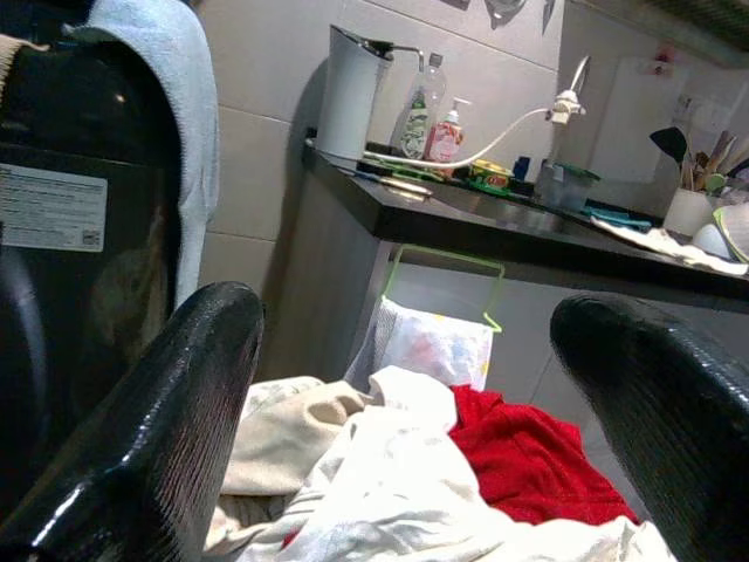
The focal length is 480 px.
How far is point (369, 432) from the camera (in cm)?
28.8
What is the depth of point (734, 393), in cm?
6.0
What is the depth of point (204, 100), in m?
0.372
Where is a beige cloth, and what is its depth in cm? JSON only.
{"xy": [295, 416], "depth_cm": 30.4}
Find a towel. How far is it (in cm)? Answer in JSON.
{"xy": [442, 348], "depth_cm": 62.4}
